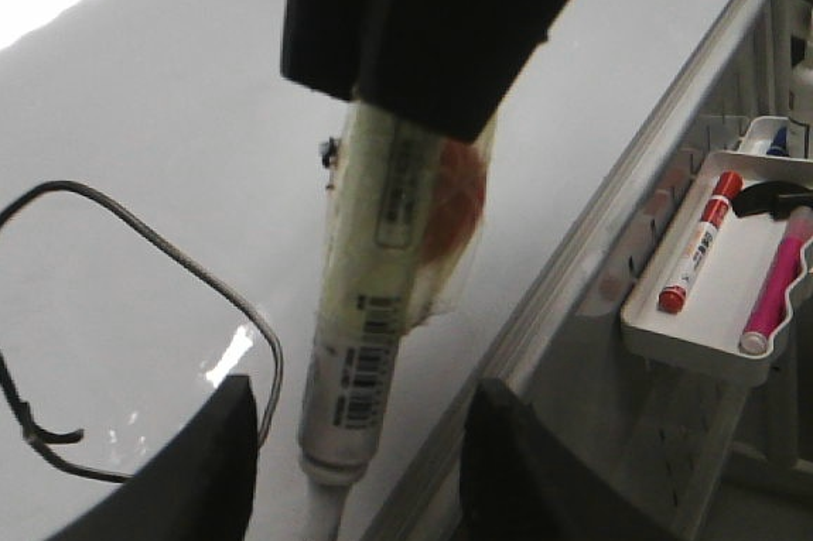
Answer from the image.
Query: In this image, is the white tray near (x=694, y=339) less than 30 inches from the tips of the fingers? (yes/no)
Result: yes
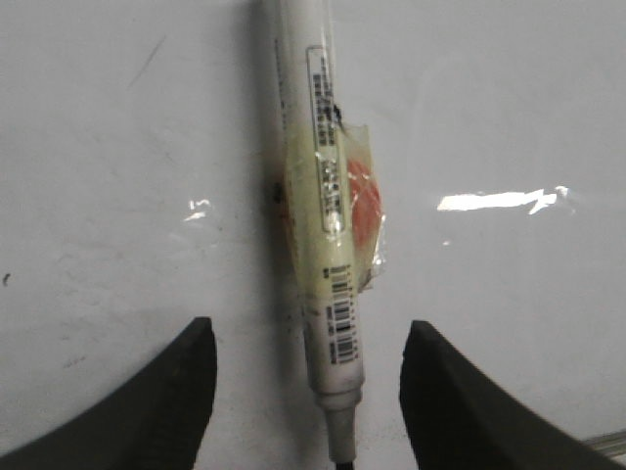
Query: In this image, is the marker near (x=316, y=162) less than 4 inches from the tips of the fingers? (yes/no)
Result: yes
